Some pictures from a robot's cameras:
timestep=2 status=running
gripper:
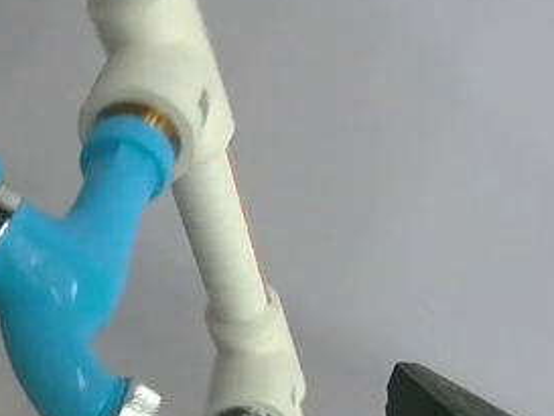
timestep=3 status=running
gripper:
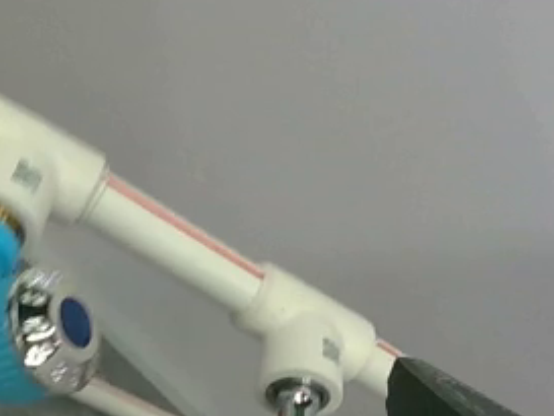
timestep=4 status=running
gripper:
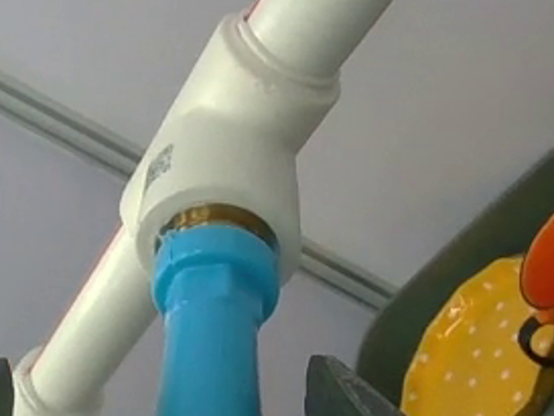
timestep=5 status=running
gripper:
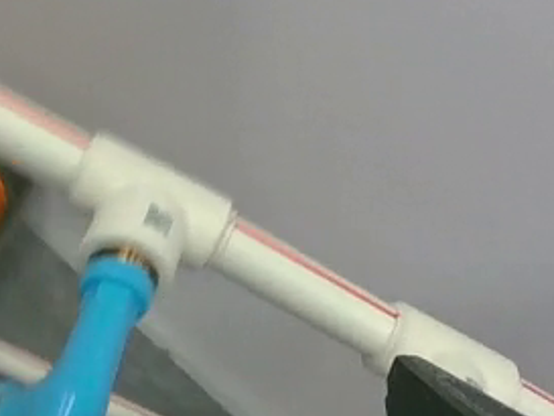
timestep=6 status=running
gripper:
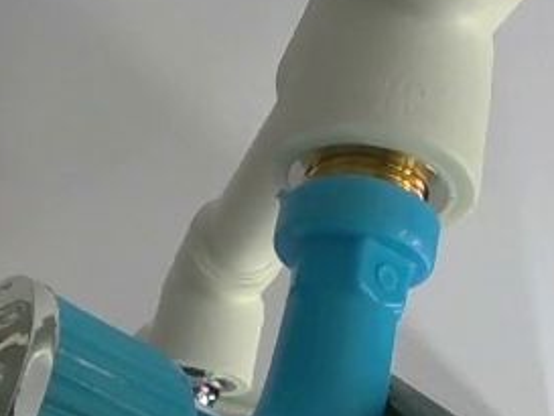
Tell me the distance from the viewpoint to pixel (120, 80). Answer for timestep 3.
Somewhere near 70.6 cm.
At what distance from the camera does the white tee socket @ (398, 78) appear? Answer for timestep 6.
I'd estimate 13.5 cm.
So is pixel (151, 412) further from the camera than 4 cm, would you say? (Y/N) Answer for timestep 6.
Y
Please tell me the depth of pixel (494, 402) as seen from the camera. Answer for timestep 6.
Estimated at 88.0 cm.
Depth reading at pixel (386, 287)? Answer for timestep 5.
That's 71.8 cm.
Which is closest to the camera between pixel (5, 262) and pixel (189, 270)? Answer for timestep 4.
Pixel (189, 270) sits closer.
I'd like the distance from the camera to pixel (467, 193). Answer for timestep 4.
About 77.7 cm.
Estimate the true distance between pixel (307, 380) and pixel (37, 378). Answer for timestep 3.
Somewhere around 15.2 cm.
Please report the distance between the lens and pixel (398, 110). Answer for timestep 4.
Pixel (398, 110) sits about 71.3 cm away.
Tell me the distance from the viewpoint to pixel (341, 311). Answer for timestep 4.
92.3 cm or so.
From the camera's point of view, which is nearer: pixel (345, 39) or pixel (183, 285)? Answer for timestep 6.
Pixel (345, 39) is in front.
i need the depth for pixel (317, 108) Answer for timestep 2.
Approximately 64.0 cm.
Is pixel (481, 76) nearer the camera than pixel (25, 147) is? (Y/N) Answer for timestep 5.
N
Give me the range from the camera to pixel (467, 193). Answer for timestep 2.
About 64.9 cm from the camera.
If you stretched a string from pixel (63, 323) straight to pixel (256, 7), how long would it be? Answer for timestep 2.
Looks like 48.0 cm.
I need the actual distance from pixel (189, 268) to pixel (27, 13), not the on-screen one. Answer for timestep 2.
Approximately 25.5 cm.
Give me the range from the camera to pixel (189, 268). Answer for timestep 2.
It's about 69.7 cm away.
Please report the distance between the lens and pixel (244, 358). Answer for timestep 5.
79.7 cm, roughly.
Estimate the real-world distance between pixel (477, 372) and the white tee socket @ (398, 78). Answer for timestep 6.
Roughly 75.4 cm.
